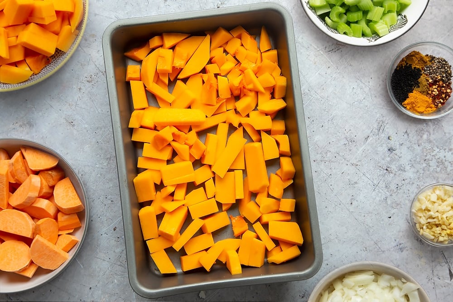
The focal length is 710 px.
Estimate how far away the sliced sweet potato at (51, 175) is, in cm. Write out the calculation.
Opposite edges: (44, 180), (60, 167)
Real span ≈ 2.4 cm
Span in the image = sqrt((60 - 44)^2 + (180 - 167)^2) = 21 px
Distance = focal length * real span / span in the image = 710 * 2.4 / 21 = 81.1 cm
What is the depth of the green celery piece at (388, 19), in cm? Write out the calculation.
Opposite edges: (381, 20), (397, 20)
Real span ≈ 1.9 cm
Span in the image = 397 - 381 = 16 px
Distance = focal length * real span / span in the image = 710 * 1.9 / 16 = 84.3 cm
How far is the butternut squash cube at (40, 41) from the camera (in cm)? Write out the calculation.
Opposite edges: (20, 32), (56, 48)
Real span ≈ 4.6 cm
Span in the image = sqrt((56 - 20)^2 + (48 - 32)^2) = 39 px
Distance = focal length * real span / span in the image = 710 * 4.6 / 39 = 83.7 cm
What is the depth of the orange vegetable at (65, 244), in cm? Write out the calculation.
Opposite edges: (58, 236), (74, 246)
Real span ≈ 2.2 cm
Span in the image = sqrt((74 - 58)^2 + (246 - 236)^2) = 19 px
Distance = focal length * real span / span in the image = 710 * 2.2 / 19 = 82.2 cm
